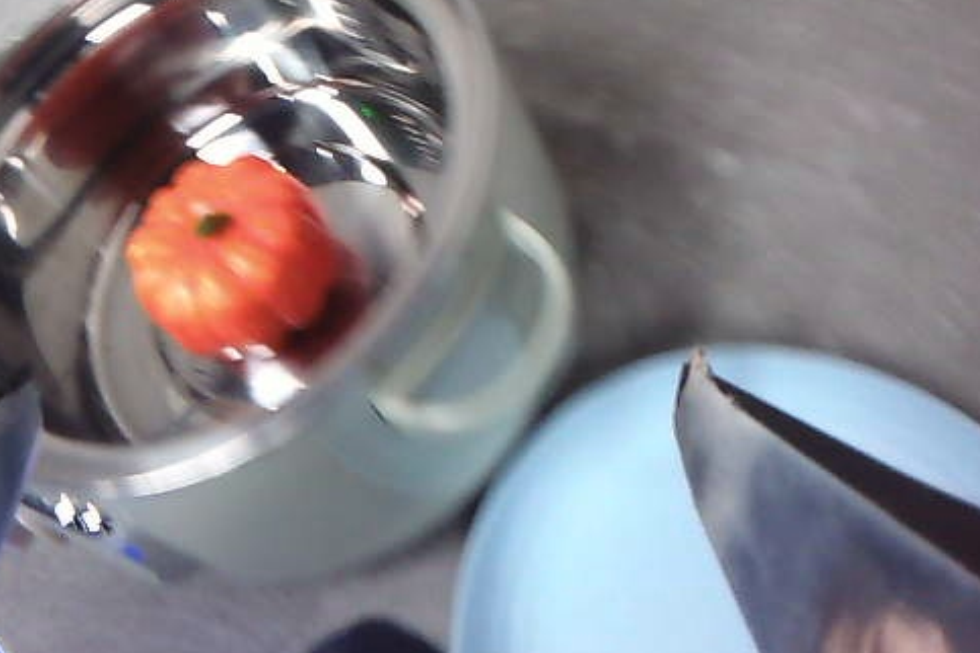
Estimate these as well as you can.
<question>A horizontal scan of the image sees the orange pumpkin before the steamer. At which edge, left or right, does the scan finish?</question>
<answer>right</answer>
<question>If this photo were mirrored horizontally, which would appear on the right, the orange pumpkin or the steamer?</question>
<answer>the orange pumpkin</answer>
